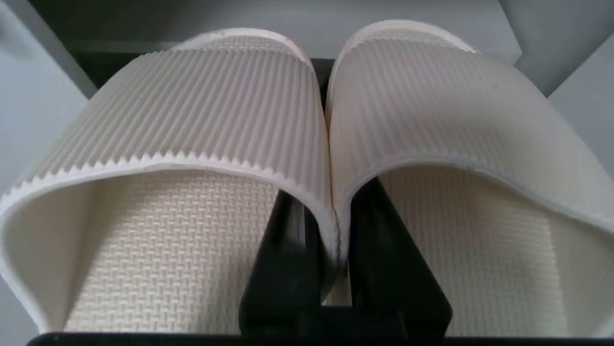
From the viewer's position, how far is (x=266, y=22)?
21.8 cm

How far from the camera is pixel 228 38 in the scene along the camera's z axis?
0.543 feet

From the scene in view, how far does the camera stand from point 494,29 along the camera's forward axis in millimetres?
239

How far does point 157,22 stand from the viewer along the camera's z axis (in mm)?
221

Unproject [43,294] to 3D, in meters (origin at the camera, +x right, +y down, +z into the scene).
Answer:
(-0.088, 0.041, 0.105)

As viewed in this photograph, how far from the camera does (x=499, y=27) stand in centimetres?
24.0

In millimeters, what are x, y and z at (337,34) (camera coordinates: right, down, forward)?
(22, -94, 215)

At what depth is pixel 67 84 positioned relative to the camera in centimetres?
17.5

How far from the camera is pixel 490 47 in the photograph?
0.764 ft

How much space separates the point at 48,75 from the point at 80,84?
0.047 ft

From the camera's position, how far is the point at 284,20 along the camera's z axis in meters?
0.218

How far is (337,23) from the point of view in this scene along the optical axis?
214 millimetres

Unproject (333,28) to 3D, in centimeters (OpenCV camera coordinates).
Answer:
(1.9, -9.7, 21.4)
